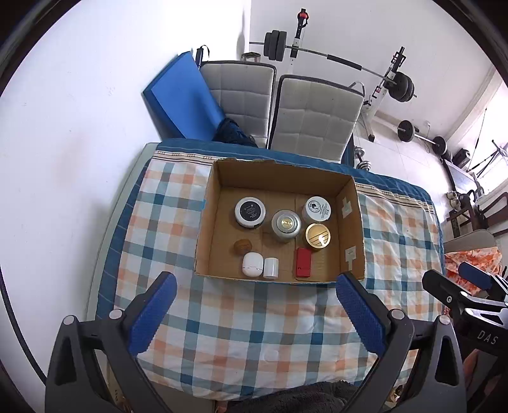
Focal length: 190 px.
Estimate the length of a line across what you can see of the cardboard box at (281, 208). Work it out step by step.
Real size ≈ 27.5 cm
Edge pixels: (278, 282), (284, 164)
Apparent size = √((284 − 278)² + (282 − 164)²) = 118 px
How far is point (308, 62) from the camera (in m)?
1.428
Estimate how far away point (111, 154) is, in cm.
43.1
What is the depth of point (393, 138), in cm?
165.7
